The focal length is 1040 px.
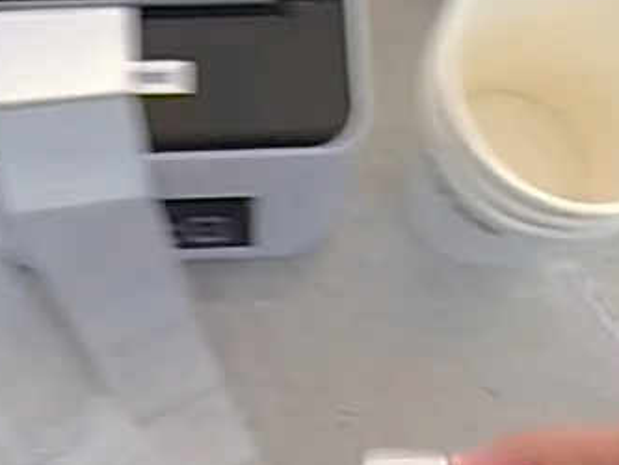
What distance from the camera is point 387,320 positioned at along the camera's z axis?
42.7 cm

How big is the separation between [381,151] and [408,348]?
8.1 cm

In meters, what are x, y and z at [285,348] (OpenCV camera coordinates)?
(-0.010, 0.046, 0.408)

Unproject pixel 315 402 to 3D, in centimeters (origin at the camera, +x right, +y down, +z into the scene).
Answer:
(0.2, 6.7, 40.7)

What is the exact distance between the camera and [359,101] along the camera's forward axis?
31.1cm

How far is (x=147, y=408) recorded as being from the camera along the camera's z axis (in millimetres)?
392

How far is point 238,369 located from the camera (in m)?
0.404

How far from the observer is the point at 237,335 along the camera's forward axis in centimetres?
40.5

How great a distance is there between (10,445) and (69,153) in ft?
0.464

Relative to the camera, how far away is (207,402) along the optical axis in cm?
40.0

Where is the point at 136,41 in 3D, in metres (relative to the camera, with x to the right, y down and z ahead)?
(-0.049, -0.054, 0.302)

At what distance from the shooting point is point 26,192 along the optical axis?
298 mm

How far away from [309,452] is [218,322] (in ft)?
0.204

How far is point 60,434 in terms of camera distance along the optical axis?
384mm

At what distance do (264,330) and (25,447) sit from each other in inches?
3.96

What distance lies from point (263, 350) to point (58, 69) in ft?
0.505

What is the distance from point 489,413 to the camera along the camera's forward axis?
417mm
